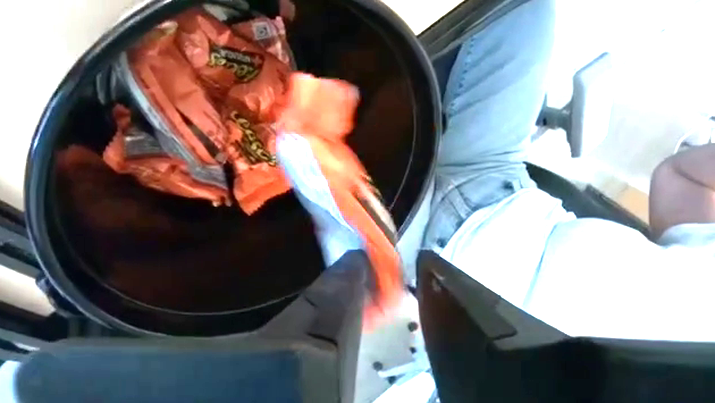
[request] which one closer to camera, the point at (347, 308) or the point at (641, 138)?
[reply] The point at (347, 308).
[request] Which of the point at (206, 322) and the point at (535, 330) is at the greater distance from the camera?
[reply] The point at (206, 322).
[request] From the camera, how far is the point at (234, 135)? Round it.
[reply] 21 centimeters.
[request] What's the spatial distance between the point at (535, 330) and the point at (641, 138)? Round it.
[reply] 373 centimeters.
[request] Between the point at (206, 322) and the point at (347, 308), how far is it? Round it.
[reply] 13 centimeters.
